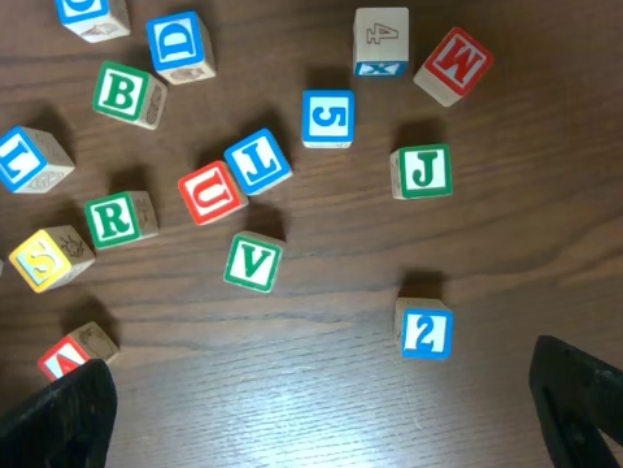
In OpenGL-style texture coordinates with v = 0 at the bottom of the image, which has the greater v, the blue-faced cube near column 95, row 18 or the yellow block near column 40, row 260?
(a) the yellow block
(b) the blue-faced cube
b
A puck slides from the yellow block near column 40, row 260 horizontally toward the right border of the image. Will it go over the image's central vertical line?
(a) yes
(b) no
a
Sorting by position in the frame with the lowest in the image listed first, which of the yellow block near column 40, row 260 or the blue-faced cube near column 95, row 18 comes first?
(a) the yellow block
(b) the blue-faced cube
a
